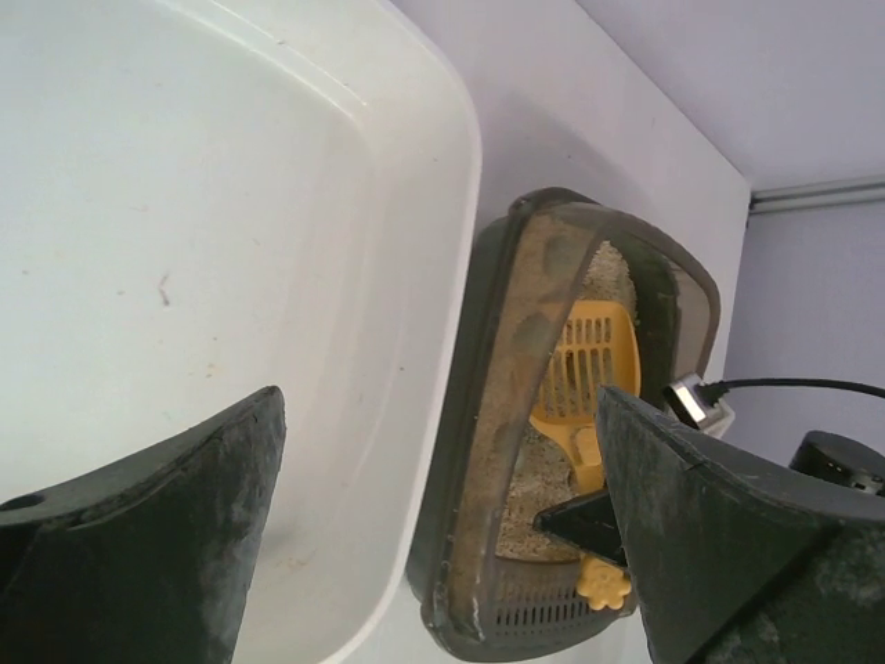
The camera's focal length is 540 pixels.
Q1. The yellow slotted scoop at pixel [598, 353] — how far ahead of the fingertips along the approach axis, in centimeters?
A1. ~22.8 cm

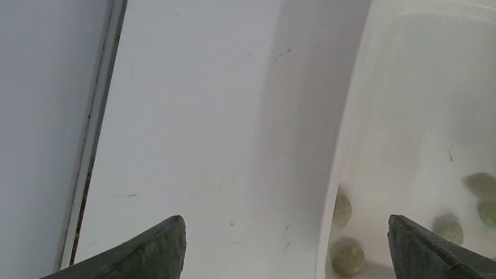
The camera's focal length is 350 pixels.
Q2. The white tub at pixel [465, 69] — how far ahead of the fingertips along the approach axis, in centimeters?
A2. ~25.4 cm

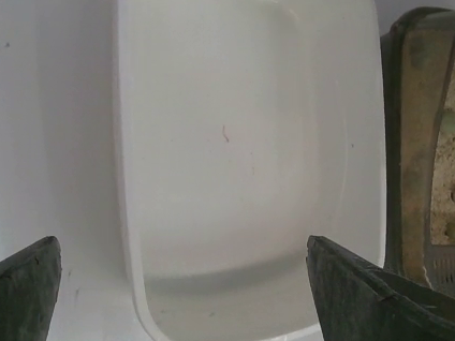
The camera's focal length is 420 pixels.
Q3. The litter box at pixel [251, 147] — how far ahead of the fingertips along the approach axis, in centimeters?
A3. ~23.6 cm

